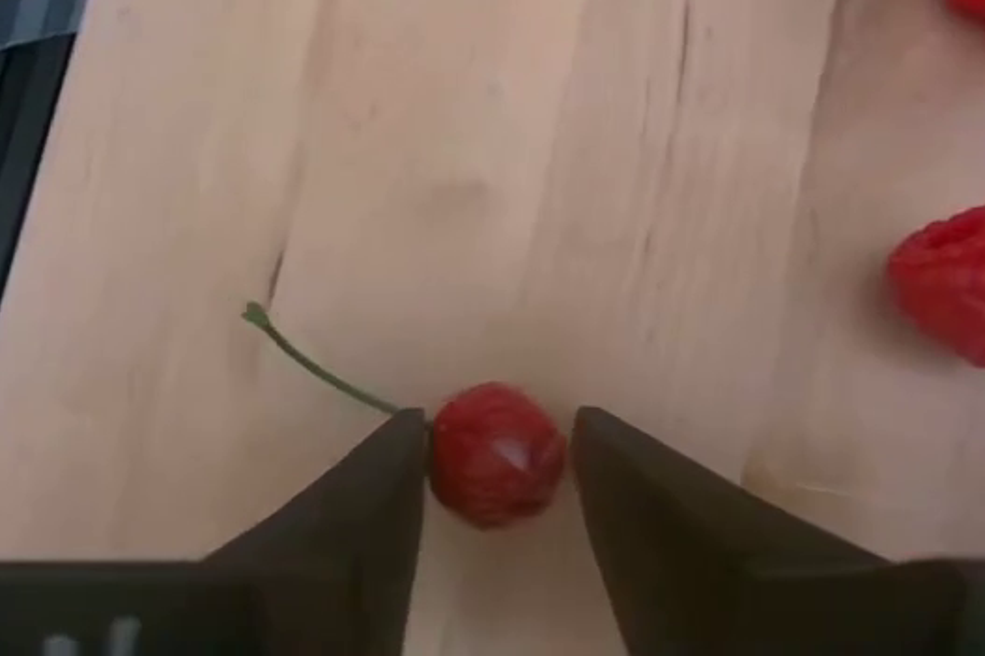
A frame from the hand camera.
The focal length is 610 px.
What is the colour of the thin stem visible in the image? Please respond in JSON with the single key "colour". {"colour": "green"}
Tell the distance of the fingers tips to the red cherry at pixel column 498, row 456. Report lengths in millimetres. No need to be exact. about 12 mm
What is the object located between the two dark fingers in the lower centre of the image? A cherry
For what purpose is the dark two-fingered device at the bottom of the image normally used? It is normally used for grasping and holding objects.
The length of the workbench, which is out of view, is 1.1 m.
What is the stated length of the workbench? 1.1 m
